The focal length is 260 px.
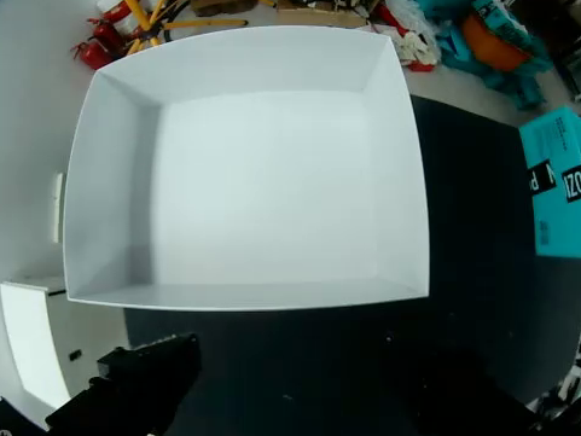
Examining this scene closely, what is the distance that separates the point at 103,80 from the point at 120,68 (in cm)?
3.4

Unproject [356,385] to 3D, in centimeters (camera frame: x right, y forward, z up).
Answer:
(10.3, 31.9, -25.3)

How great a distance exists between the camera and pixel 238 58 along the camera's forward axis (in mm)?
280

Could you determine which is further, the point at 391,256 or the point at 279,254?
the point at 279,254

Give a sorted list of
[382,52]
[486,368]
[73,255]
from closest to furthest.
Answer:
1. [73,255]
2. [382,52]
3. [486,368]

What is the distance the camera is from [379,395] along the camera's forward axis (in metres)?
0.317

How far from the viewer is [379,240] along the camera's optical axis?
12.97 inches

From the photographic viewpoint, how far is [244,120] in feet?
1.177

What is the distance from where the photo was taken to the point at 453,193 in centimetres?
35.4

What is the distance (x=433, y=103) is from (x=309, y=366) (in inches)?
19.04

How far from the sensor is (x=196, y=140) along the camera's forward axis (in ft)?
1.165

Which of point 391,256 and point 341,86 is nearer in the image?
point 391,256

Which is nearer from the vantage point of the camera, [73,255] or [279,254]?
[73,255]

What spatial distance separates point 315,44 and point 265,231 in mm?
254

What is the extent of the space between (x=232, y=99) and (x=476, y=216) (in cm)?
44.1

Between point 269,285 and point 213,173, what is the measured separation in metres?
0.176

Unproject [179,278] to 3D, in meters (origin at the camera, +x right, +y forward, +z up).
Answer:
(-0.159, 0.334, -0.083)

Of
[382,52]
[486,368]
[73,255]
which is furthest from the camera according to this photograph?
[486,368]

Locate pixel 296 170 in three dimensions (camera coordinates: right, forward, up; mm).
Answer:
(8, 351, 66)

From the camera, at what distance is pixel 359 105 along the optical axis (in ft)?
1.196

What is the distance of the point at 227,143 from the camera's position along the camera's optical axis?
0.355 m

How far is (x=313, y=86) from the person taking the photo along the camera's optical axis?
0.354 meters

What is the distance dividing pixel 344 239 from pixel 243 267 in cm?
14.3
